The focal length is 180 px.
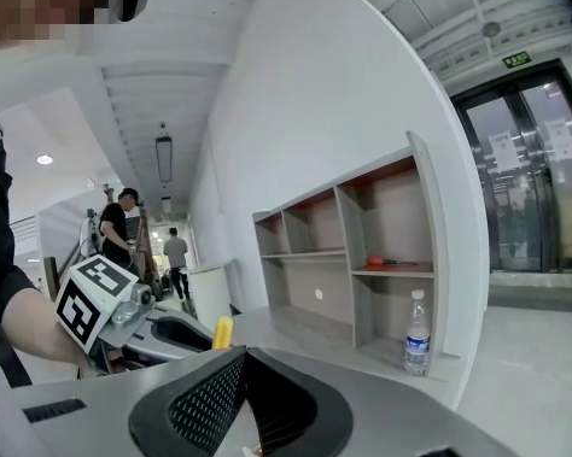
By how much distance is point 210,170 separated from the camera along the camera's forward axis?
2268mm

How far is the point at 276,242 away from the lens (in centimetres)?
111.8

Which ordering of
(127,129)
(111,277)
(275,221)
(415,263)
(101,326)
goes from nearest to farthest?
(101,326) < (111,277) < (415,263) < (275,221) < (127,129)

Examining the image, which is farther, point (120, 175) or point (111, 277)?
point (120, 175)

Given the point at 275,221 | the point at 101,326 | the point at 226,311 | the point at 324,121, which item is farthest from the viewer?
the point at 226,311

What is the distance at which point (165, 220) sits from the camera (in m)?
3.558

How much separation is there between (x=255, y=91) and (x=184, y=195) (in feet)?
11.169

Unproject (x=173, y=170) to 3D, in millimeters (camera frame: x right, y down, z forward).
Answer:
(-2093, -1180, 3037)

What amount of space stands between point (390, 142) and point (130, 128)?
2.760 meters

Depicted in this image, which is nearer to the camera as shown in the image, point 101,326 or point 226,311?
point 101,326

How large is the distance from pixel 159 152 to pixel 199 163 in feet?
2.825

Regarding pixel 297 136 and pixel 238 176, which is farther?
pixel 238 176

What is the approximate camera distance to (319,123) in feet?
2.569

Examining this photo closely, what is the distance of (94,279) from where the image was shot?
0.116 m

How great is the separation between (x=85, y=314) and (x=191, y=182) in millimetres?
4168

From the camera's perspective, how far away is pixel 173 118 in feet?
6.345

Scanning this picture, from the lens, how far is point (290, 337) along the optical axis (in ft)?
2.261

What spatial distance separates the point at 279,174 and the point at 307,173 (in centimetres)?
23.4

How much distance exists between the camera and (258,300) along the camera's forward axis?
4.941ft

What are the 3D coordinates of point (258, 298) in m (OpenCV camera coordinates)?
(-0.224, 0.609, 1.501)

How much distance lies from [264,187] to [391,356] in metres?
1.112

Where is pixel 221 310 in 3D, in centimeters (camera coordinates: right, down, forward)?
(-52.9, 69.1, 136.7)

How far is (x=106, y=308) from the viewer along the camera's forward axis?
10.5 cm
